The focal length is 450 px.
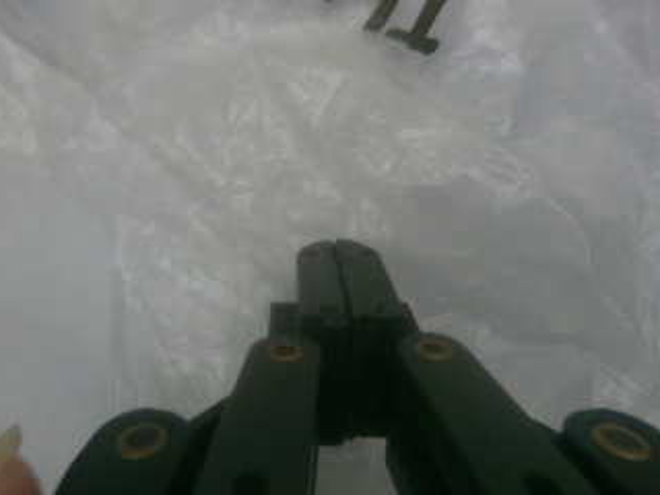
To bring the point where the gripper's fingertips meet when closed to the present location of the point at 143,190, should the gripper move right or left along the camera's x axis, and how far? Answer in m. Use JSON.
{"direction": "left", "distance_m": 0.052}

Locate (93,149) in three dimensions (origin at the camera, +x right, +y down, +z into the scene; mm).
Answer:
(-74, -31, 135)

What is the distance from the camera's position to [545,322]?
0.116 metres

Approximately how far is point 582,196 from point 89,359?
0.464 ft

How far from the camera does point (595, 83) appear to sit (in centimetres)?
15.8

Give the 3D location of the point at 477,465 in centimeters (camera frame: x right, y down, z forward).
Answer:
(1.6, 2.4, 5.1)

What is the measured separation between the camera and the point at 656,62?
0.160m

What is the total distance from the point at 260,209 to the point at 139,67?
2.79 inches

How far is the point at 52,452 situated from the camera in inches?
4.45

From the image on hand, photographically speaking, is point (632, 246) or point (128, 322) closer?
point (128, 322)

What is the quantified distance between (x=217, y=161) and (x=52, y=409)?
0.082m

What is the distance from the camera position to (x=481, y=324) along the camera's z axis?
116 mm

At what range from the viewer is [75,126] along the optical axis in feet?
0.445

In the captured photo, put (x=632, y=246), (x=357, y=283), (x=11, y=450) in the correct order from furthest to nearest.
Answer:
(x=632, y=246)
(x=11, y=450)
(x=357, y=283)

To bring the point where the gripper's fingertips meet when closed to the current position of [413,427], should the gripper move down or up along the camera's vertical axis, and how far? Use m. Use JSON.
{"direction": "down", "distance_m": 0.020}

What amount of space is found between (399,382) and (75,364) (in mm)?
94

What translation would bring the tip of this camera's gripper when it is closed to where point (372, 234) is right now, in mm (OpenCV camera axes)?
(11, -10, 8)

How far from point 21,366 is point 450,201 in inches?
4.95

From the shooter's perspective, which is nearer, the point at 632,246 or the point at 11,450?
the point at 11,450

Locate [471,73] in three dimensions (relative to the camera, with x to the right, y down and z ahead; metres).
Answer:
(0.047, -0.059, 0.155)

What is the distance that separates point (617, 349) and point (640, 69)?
4.12 inches

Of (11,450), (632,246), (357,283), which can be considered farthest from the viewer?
(632,246)

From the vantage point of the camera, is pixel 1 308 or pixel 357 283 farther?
pixel 1 308

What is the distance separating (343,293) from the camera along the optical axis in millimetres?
87

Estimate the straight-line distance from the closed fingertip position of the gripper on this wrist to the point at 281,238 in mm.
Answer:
17

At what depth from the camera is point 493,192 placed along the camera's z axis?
0.405 feet

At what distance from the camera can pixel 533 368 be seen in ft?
0.365
